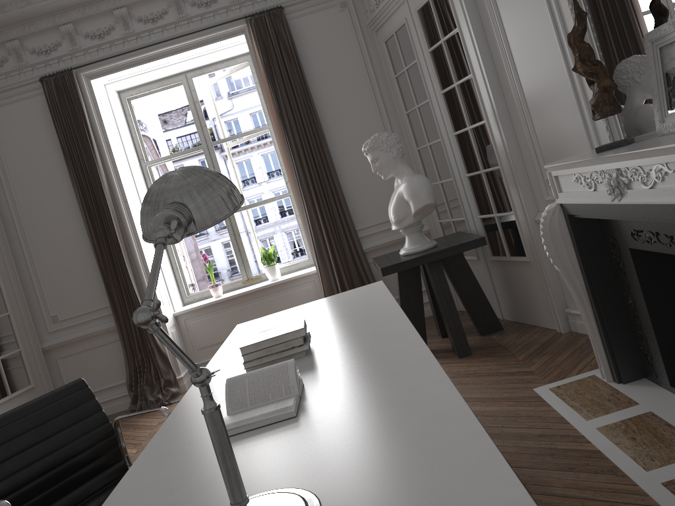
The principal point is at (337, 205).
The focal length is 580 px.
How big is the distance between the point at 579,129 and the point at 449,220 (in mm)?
1796

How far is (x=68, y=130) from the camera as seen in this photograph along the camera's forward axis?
528cm

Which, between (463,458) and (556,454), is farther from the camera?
(556,454)

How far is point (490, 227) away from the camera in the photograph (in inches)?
173

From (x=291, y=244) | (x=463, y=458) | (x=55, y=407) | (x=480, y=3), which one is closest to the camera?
(x=463, y=458)

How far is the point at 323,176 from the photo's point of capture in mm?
5273

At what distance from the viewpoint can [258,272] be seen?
8.94 meters

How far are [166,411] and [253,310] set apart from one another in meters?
3.75

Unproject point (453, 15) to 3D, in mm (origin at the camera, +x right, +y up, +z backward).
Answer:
(801, 1318, -4035)

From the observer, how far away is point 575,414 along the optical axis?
107 inches

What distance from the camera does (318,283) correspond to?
5770 mm

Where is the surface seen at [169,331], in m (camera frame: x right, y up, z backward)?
(-1.57, -1.18, -5.44)

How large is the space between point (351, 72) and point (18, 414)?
4.13 metres

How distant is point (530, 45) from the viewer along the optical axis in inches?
137

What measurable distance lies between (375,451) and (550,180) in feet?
6.79

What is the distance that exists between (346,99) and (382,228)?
1.25m

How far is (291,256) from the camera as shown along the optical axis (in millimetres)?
8961

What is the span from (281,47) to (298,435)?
14.3 feet

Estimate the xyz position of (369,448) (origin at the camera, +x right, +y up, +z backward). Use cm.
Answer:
(7, -52, -126)

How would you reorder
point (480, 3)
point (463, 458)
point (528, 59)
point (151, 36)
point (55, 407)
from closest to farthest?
point (463, 458)
point (55, 407)
point (528, 59)
point (480, 3)
point (151, 36)

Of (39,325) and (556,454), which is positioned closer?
(556,454)

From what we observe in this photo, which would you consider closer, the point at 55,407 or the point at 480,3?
the point at 55,407

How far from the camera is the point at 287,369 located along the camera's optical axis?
179 cm
